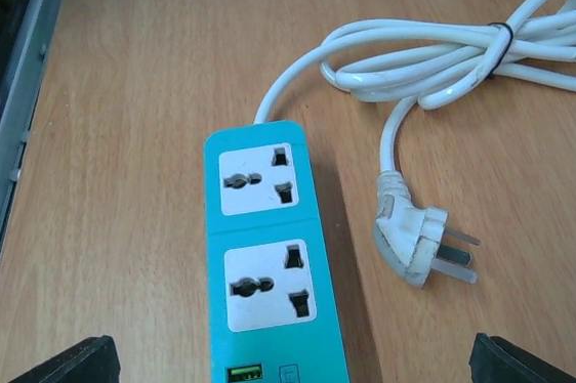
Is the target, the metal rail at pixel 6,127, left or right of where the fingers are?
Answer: Left
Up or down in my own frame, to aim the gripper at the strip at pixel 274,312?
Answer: Down
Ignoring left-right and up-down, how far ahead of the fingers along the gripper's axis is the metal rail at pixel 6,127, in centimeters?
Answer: 17.6 cm
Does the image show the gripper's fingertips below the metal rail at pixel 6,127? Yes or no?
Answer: Yes
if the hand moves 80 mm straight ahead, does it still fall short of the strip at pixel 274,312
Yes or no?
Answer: No
